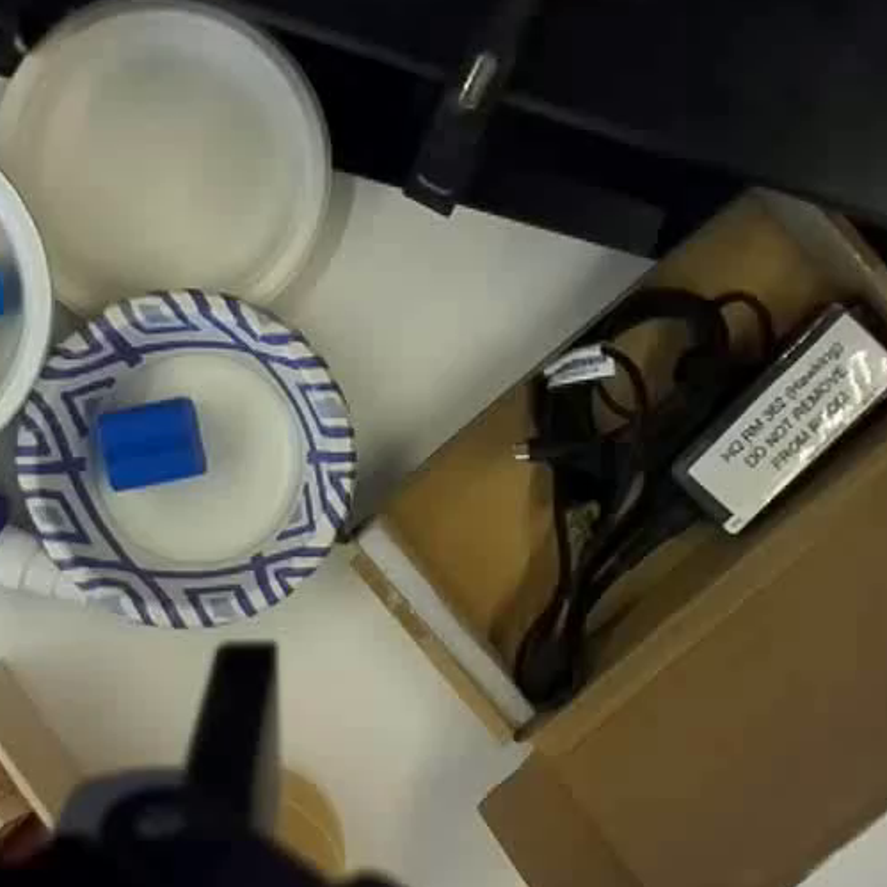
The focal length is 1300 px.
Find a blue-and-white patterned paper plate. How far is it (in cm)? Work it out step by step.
Pixel: (187, 553)
Opposite edges: (86, 327), (289, 592)
Size in pixels = sqrt((289 - 86)**2 + (592 - 327)**2) = 334 px
Actual size ~ 15.2 cm
Distance from the camera = focal length * actual size / size in pixels = 1300 * 15.2 / 334 = 59.2 cm
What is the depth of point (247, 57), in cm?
58.7
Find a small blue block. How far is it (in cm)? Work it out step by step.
Pixel: (148, 438)
Opposite edges: (101, 454), (197, 435)
Size in pixels = sqrt((197 - 101)**2 + (454 - 435)**2) = 98 px
Actual size ~ 4.5 cm
Distance from the camera = focal length * actual size / size in pixels = 1300 * 4.5 / 98 = 59.7 cm
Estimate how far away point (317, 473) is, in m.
0.606
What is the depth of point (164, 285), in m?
0.611
